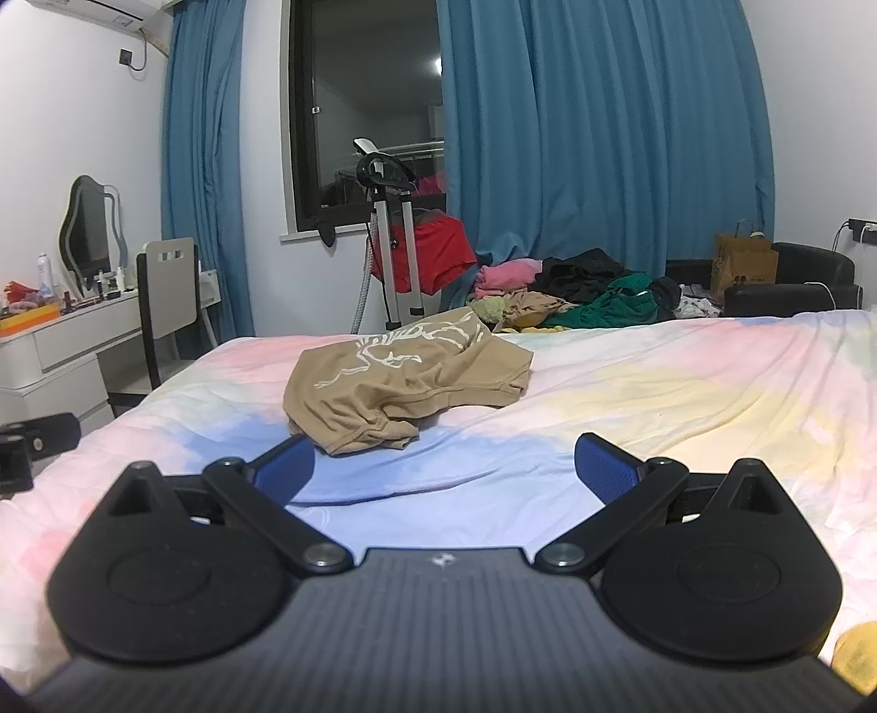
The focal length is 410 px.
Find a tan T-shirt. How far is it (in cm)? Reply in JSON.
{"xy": [357, 394], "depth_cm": 42.6}
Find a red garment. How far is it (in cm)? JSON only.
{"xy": [445, 256], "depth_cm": 137.9}
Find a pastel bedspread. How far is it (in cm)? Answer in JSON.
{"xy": [707, 394], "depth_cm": 43.6}
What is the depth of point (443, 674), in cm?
3.7
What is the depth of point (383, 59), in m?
1.572
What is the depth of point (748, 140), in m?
1.335
